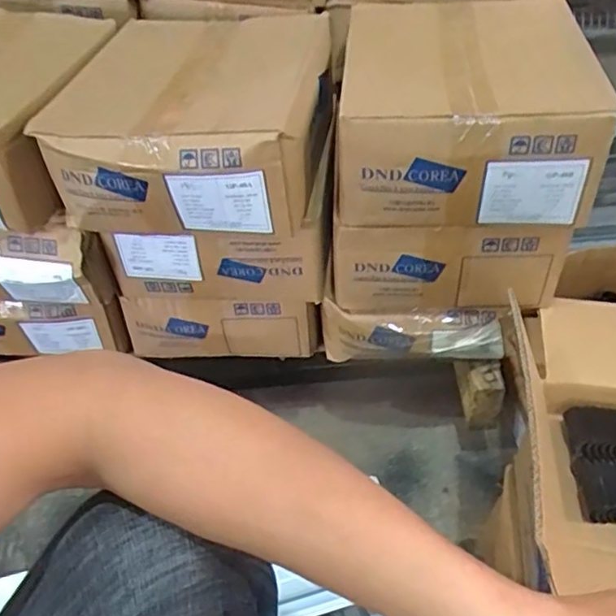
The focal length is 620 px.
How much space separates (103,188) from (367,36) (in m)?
0.347

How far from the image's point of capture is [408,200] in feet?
2.193

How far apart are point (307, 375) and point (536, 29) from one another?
2.053 ft

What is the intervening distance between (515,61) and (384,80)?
0.160m

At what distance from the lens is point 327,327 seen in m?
0.842

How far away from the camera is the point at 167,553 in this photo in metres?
0.295

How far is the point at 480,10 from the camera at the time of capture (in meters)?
0.782

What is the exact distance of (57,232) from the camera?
75.5cm

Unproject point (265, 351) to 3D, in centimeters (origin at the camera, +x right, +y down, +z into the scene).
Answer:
(-6.2, 6.4, 90.2)

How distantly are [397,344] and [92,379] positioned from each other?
0.575 meters

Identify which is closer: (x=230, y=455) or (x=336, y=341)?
(x=230, y=455)

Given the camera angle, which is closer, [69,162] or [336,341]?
[69,162]

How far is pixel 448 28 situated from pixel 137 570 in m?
0.702

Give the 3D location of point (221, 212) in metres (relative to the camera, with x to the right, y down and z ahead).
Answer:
(-0.093, -0.103, 0.665)

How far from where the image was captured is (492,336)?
0.824 metres

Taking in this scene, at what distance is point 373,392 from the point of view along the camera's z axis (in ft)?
3.445

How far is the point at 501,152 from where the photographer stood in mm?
617

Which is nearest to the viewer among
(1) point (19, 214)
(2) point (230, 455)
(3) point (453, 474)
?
(2) point (230, 455)

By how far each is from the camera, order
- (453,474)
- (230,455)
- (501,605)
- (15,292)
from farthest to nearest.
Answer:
(453,474) → (15,292) → (230,455) → (501,605)

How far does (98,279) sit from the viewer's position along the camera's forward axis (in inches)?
31.87

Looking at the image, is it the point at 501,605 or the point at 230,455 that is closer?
the point at 501,605

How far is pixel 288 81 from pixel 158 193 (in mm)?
209

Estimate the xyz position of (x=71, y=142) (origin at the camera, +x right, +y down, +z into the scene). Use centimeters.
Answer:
(-24.8, -17.4, 64.7)
